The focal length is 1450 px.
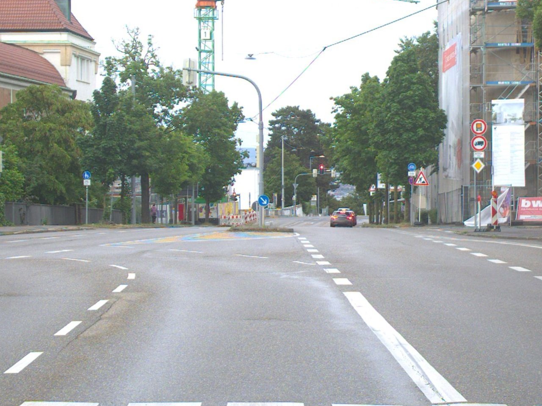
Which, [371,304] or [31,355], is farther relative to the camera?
[371,304]

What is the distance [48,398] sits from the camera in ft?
33.6

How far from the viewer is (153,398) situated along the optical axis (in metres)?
10.3

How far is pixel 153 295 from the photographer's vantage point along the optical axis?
65.0 ft

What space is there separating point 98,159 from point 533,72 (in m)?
23.6

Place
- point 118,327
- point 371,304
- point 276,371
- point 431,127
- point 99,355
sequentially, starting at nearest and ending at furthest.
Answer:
point 276,371 < point 99,355 < point 118,327 < point 371,304 < point 431,127

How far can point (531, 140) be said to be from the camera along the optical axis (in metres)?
71.6

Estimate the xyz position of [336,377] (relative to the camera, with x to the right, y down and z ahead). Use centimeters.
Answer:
(52, 138, 1155)

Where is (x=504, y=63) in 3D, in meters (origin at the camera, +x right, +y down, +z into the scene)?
(12.47, -7.43, 77.47)

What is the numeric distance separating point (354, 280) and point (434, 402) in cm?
1296

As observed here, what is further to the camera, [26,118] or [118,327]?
[26,118]

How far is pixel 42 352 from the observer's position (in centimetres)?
1321

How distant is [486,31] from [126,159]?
20486 mm

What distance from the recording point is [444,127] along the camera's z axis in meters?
76.4

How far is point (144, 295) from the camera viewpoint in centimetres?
1978

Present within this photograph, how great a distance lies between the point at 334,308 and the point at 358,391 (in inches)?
288

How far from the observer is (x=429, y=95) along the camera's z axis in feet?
248

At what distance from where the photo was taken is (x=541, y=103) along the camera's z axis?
250 feet

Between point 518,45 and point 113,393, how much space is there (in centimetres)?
6692

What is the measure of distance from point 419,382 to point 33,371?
3122 millimetres

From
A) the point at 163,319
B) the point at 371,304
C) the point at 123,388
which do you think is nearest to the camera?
the point at 123,388

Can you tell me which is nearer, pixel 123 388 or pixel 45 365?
pixel 123 388

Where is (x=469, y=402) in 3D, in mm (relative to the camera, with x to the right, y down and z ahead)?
(1379, 1379, 10072)
